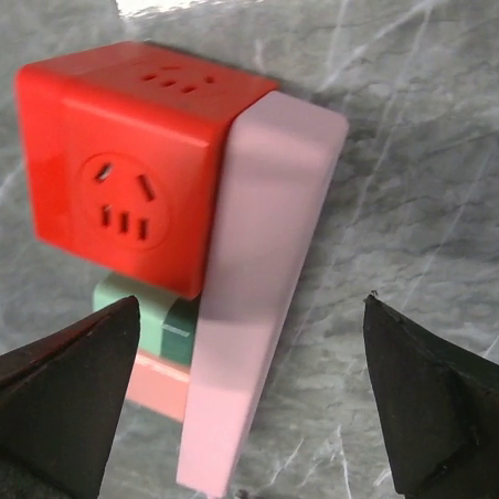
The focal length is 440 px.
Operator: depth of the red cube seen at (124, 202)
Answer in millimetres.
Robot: 124 millimetres
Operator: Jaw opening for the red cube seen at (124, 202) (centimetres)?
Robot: 6.0 centimetres
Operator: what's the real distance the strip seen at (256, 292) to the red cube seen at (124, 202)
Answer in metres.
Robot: 0.049 metres
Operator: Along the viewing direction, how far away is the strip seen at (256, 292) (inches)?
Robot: 5.5 inches
